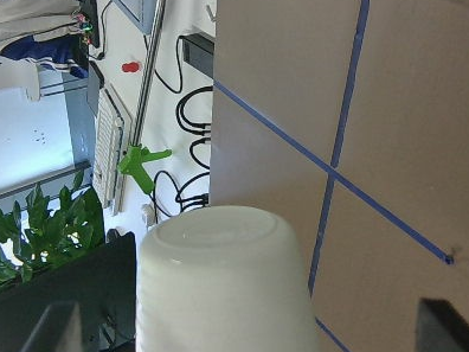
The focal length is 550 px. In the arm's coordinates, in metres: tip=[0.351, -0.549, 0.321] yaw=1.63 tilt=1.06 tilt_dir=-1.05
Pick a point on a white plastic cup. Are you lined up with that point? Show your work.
White plastic cup: at (225, 306)
Spot straight below the gripper: right of the image
Offset right in the image ≈ -0.011 m
Offset up in the image ≈ -0.005 m
Image right, in the arm's axes = (cos(yaw), sin(yaw)) = (cos(1.63), sin(1.63)) = (-0.059, 0.998)
Image up, in the arm's axes = (-sin(yaw), cos(yaw)) = (-0.998, -0.059)
Move = offset right * image right + offset up * image up = -0.011 * (-0.059, 0.998) + (-0.005) * (-0.998, -0.059) = (0.006, -0.011) m
New position = tip + move = (0.351, -0.549) + (0.006, -0.011) = (0.357, -0.560) m
Distance to move = sqrt(0.006^2 + (-0.011)^2) = 0.013 m
Lined up (within 0.02 m)? 0.013 < 0.02, so yes
